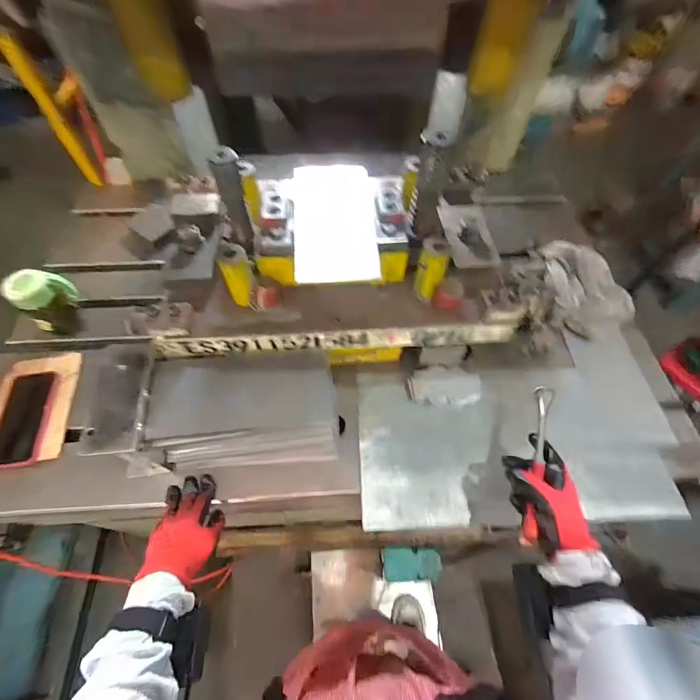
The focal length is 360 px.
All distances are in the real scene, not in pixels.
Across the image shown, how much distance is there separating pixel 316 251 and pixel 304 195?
13.4cm

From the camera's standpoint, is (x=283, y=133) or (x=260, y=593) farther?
(x=283, y=133)

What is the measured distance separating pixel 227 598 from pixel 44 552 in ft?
2.102

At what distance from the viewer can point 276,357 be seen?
64.8cm

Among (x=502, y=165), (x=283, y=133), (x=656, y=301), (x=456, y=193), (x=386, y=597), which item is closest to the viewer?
(x=456, y=193)

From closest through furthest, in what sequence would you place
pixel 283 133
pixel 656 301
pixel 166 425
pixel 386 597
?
pixel 166 425, pixel 386 597, pixel 283 133, pixel 656 301

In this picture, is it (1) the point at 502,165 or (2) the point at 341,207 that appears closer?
(2) the point at 341,207

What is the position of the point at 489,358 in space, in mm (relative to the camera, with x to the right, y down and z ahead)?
(272, 17, 709)

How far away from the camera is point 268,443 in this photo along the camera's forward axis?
25.19 inches

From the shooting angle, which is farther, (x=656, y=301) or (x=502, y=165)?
(x=656, y=301)

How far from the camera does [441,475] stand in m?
0.602

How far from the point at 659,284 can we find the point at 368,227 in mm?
2278

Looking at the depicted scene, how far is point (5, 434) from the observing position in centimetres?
59.5

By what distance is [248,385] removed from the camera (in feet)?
2.068

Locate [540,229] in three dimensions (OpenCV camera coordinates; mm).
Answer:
(536, -339, 1019)

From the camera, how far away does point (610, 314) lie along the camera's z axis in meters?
0.717

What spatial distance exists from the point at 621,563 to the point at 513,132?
1.679m

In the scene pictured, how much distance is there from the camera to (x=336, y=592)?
1.187 metres

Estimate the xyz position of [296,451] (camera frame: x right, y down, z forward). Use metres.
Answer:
(-0.098, 0.184, 0.657)

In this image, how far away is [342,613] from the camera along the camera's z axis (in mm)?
1190

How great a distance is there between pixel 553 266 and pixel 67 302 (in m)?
0.955

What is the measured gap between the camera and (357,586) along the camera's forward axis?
121.9 centimetres

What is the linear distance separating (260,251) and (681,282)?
249.2 cm
